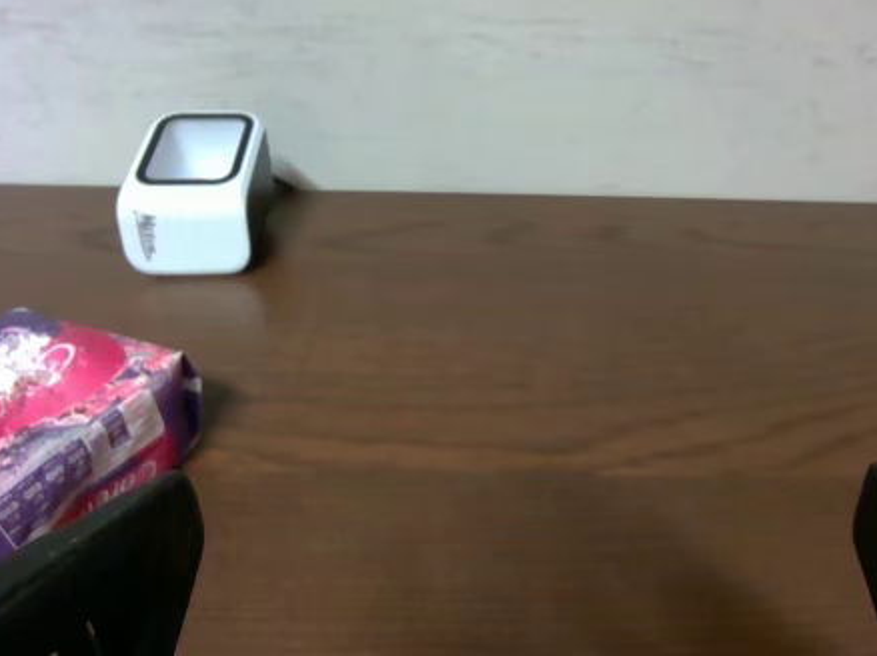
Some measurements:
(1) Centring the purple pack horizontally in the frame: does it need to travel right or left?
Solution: right
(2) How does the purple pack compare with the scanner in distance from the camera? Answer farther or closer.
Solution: closer
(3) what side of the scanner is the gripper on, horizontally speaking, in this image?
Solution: right
